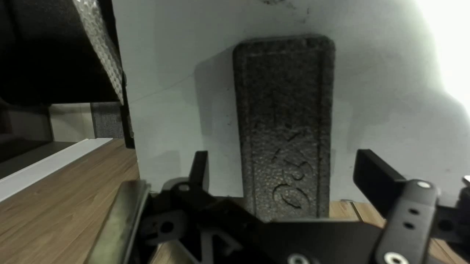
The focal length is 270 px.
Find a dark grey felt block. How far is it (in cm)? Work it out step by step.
Location: (283, 66)
Edges: (239, 131), (330, 125)
Size in the image = √((330 - 239)² + (131 - 125)²) = 91 px
True size ≈ 5.0 cm
Distance from the camera = focal length × true size / size in the image = 270 × 5.0 / 91 = 14.8 cm
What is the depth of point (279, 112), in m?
0.148
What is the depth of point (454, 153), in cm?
16.3
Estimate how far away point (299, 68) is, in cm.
13.9
